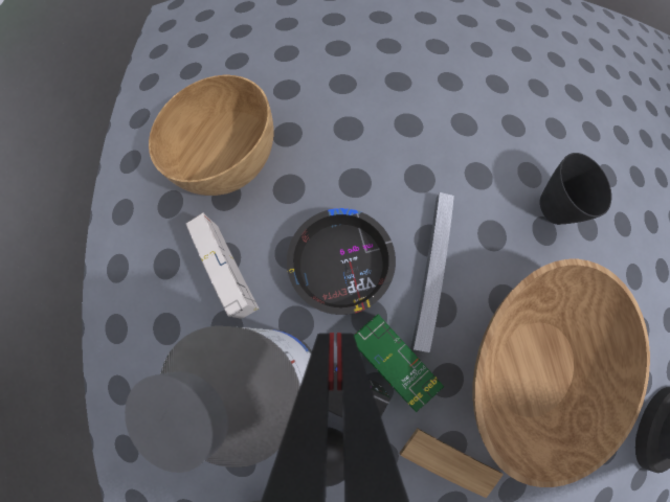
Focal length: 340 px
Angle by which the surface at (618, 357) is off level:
58°
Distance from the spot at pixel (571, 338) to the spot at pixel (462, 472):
13.7 cm
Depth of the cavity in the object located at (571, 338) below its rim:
5.5 cm
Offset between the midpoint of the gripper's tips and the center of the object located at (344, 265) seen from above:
5.2 cm
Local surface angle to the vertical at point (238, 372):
30°
